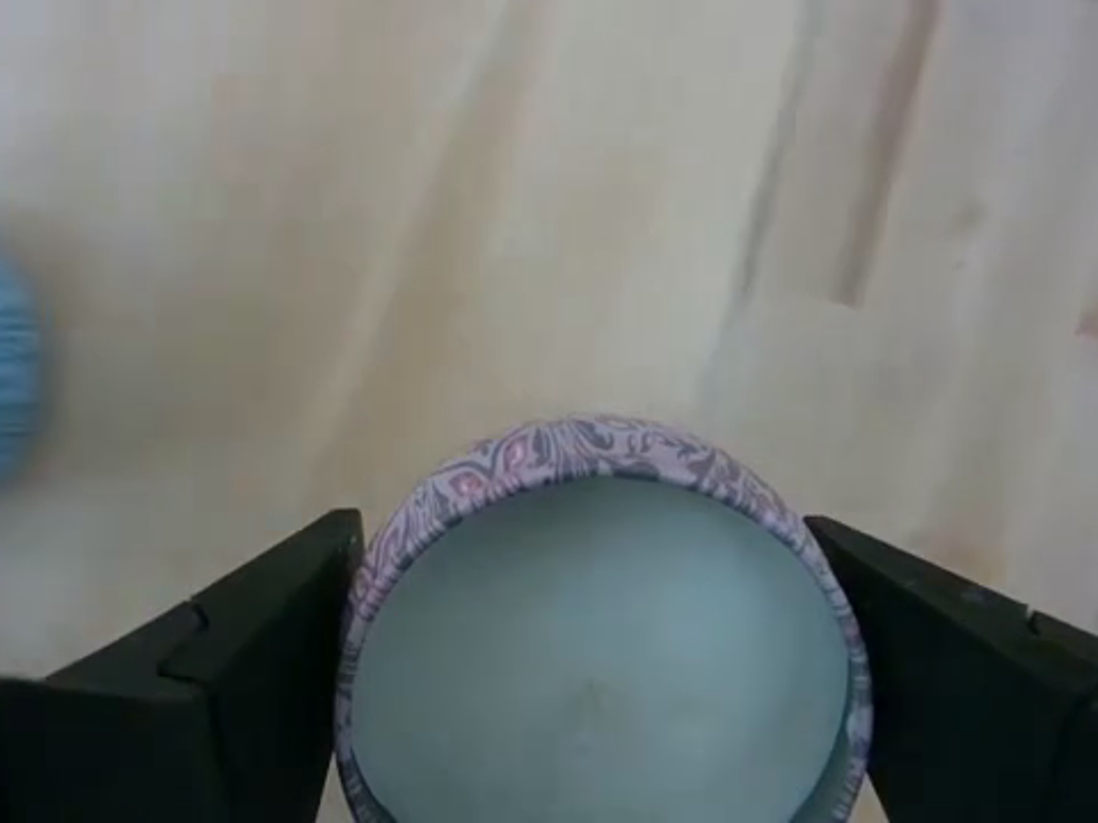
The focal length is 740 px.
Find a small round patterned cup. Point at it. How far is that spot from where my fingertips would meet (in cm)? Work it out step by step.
Where the fingertips would meet: at (596, 548), depth ≈ 11.0 cm
Small round patterned cup: at (602, 616), depth ≈ 8.3 cm
Forward = object depth − fingertip depth = 8.3 − 11.0 = -2.7 cm
Right of the fingertips ≈ -0.2 cm
Down from the fingertips ≈ 0.3 cm
Distance = √(forward² + right² + down²) = √((-2.7)² + (-0.2)² + 0.3²) = 2.7 cm
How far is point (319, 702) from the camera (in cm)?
8.4
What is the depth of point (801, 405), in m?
0.287
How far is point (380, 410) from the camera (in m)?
0.282
